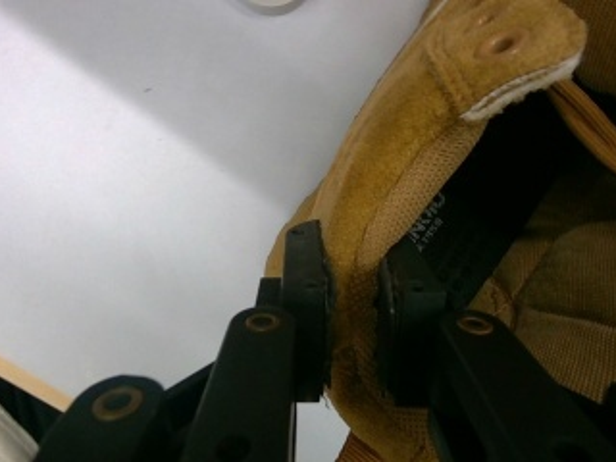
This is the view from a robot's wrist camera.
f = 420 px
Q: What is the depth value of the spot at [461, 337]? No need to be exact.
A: 67 mm
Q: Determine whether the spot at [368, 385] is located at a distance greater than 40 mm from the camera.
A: yes
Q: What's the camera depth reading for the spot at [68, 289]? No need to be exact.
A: 228 mm
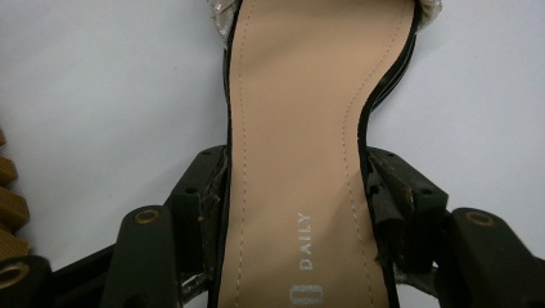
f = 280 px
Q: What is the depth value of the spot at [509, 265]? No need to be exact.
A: 52 mm
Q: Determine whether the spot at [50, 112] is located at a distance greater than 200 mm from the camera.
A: no
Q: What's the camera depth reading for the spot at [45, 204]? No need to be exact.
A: 122 mm
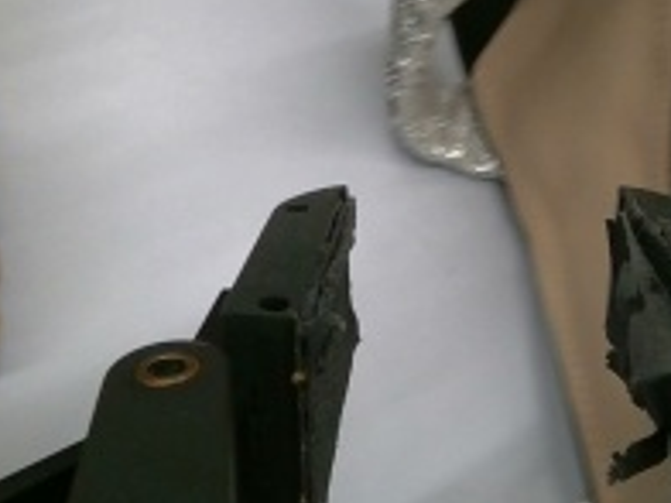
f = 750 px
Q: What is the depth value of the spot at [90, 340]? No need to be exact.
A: 176 mm
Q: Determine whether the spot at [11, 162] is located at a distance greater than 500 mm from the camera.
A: no
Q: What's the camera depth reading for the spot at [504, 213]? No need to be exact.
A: 209 mm
